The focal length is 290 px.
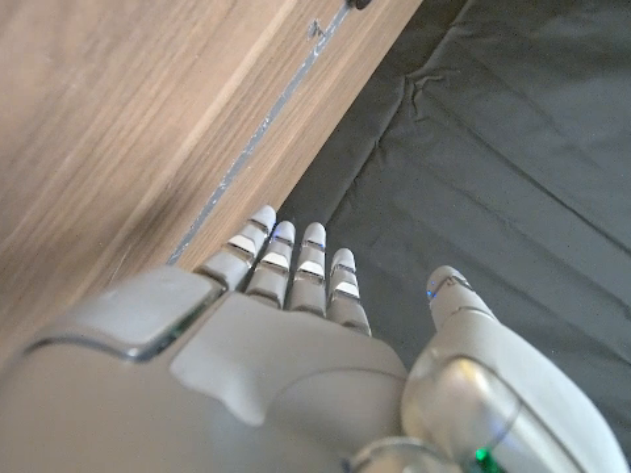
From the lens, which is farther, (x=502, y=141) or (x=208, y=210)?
(x=502, y=141)

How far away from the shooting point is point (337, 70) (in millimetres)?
356

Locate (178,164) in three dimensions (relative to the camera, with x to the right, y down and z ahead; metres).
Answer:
(-0.087, -0.042, 0.195)

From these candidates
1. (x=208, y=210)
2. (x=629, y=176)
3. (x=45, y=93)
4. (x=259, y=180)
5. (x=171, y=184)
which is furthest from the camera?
(x=629, y=176)

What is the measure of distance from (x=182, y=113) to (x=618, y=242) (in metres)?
0.74

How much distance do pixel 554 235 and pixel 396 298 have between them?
317 mm

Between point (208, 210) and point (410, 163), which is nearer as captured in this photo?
point (208, 210)

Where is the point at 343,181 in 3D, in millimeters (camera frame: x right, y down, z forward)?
(54, -93, 543)

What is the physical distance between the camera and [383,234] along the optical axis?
538 millimetres

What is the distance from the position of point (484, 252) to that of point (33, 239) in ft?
1.94

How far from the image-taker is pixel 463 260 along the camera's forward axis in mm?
530

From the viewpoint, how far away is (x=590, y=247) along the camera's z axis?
1.699ft

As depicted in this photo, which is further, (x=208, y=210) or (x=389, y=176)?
(x=389, y=176)

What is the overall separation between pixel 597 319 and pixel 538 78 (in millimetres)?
437

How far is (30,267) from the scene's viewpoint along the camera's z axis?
14.5cm

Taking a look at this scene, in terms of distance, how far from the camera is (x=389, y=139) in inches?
21.24

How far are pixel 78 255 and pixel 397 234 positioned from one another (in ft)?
1.53

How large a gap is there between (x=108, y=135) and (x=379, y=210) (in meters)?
0.45

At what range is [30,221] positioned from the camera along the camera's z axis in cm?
13.1

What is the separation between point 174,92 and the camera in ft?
0.51

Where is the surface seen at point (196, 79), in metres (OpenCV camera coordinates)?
(-0.063, -0.078, 0.164)

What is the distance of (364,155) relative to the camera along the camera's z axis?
54.1 cm

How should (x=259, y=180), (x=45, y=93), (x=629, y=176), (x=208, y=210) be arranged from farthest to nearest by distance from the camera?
1. (x=629, y=176)
2. (x=259, y=180)
3. (x=208, y=210)
4. (x=45, y=93)
